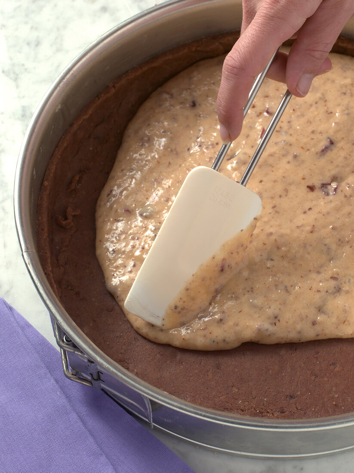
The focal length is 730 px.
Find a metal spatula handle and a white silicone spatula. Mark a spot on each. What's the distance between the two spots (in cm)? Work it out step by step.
Metal spatula handle: pixel (245, 110), depth ≈ 42.3 cm
White silicone spatula: pixel (196, 228), depth ≈ 39.7 cm
Difference in the image plane ≈ 7.5 cm
Depth difference = 42.3 − 39.7 = 2.6 cm
Straight-line distance = √(difference in the image plane² + depth difference²) = √(7.5² + 2.6²) = 7.9 cm
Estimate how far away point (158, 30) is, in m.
0.462
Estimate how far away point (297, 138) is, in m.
0.454
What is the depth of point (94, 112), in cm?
46.7
